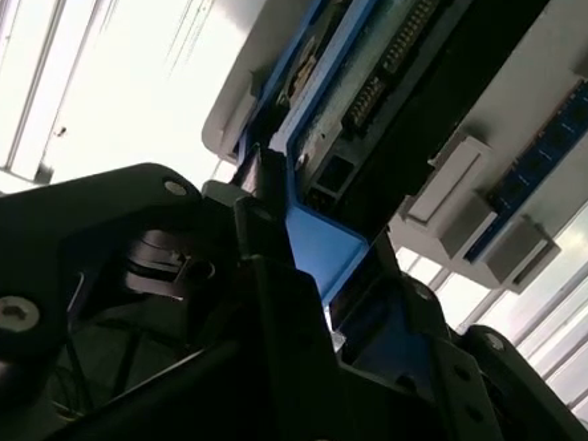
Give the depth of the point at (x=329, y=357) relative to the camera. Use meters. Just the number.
0.079
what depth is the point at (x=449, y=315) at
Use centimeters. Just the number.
35.0
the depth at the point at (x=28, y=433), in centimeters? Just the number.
6.1
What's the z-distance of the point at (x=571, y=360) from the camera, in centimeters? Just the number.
37.4
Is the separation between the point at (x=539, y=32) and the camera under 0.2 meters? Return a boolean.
false
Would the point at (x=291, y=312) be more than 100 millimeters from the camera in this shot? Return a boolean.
false
